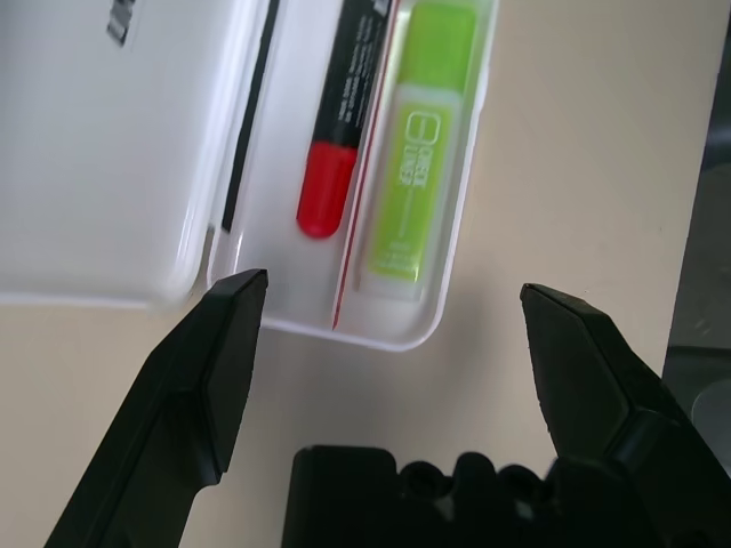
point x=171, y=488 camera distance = 7.6 cm
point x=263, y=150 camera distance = 17.4 cm
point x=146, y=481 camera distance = 6.8 cm
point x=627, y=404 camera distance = 7.6 cm
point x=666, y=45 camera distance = 17.2 cm
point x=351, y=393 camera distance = 16.8 cm
